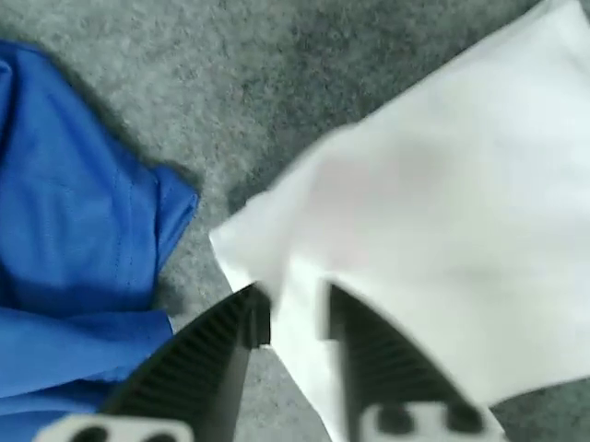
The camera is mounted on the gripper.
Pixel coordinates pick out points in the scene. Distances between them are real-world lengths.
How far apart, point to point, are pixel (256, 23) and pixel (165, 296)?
Roughly 12.8 centimetres.
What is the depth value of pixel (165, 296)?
Roughly 19.7 centimetres.
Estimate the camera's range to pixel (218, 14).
Roughly 17.1 centimetres.
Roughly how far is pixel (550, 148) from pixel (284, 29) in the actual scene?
Roughly 11.8 centimetres.
